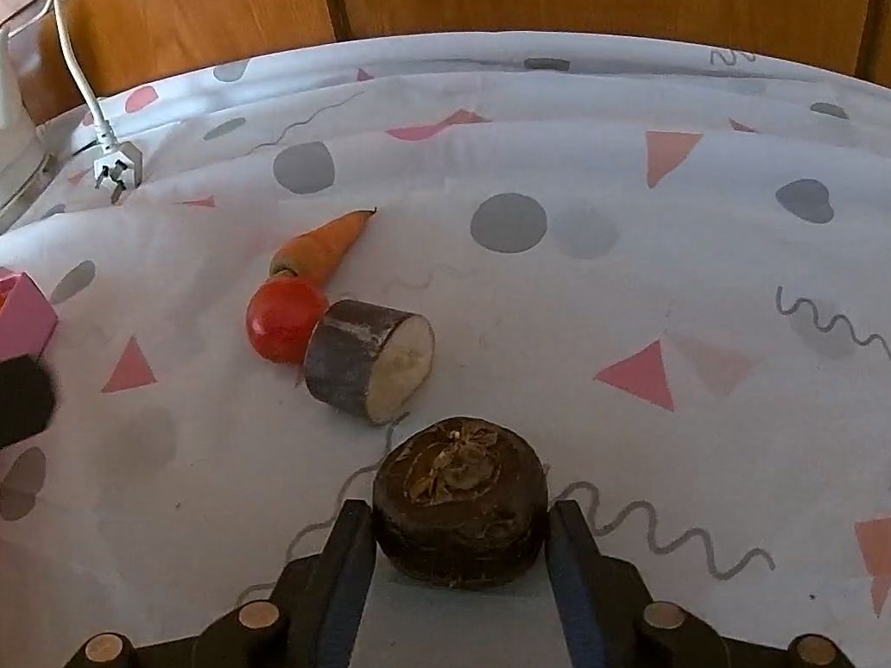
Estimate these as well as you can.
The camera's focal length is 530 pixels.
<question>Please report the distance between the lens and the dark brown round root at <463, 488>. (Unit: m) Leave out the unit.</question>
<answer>0.106</answer>
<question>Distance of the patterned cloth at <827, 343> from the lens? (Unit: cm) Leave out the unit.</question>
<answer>15.6</answer>
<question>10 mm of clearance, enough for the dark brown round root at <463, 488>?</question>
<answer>No.</answer>
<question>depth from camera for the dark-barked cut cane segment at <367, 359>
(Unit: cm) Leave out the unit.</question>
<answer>13.8</answer>
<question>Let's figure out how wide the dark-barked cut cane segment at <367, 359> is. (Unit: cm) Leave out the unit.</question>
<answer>3.5</answer>
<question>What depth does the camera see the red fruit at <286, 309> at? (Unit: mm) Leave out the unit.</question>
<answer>162</answer>
